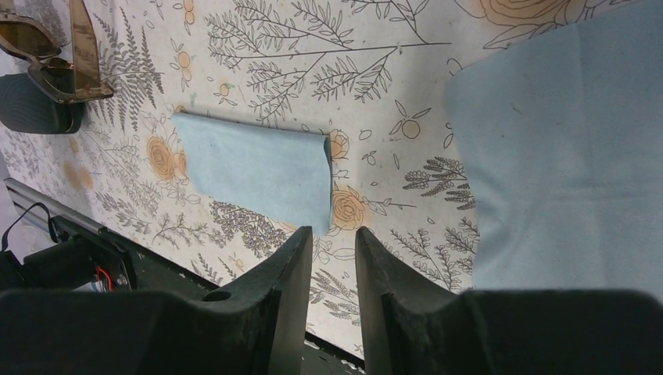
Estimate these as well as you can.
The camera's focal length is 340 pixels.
Input: How far to the left or right of where the gripper is pointing is the light blue cloth near (259, 167)?
Output: About 2.0 inches left.
Input: How much distance separates the camera from the light blue cloth near (259, 167)?
Output: 9.1 inches.
